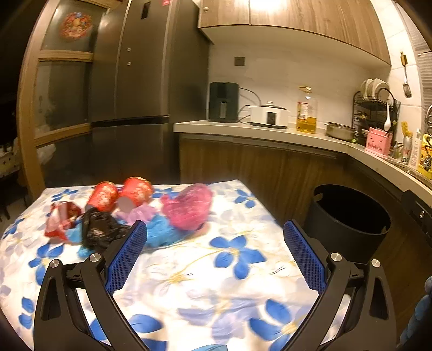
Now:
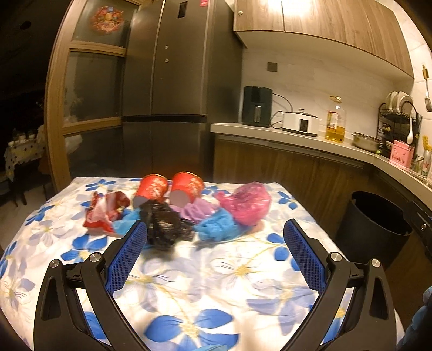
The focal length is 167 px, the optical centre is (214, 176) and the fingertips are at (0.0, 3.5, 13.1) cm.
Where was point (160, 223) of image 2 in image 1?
[94, 231]
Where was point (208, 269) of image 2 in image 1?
[144, 275]
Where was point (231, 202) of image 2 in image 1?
[170, 206]
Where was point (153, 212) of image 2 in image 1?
[90, 220]
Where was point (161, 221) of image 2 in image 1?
[95, 229]
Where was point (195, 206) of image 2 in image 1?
[137, 212]
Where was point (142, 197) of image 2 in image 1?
[90, 205]
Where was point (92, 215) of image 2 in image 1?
[48, 225]
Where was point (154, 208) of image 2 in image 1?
[92, 216]
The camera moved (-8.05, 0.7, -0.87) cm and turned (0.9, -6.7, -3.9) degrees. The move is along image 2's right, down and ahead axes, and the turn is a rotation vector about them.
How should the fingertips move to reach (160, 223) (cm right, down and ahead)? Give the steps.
In image 1: (94, 231)
Lens distortion: too large to triangulate
Depth ≈ 20.6 cm
Right of the camera ≈ -7.2 cm
Down from the camera ≈ 6.2 cm
Offset = (right, down, depth) - fingertips = (-7.2, 6.2, 20.6) - (0.0, 3.5, 13.1) = (-7.2, 2.7, 7.5) cm
Between the fingers? no
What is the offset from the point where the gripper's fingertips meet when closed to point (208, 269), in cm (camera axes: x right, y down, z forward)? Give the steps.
In image 1: (144, 275)
Lens distortion: too large to triangulate
Depth ≈ 21.6 cm
Right of the camera ≈ -0.9 cm
Down from the camera ≈ 13.4 cm
Offset = (right, down, depth) - fingertips = (-0.9, 13.4, 21.6) - (0.0, 3.5, 13.1) = (-0.9, 9.9, 8.5) cm
Between the fingers? no
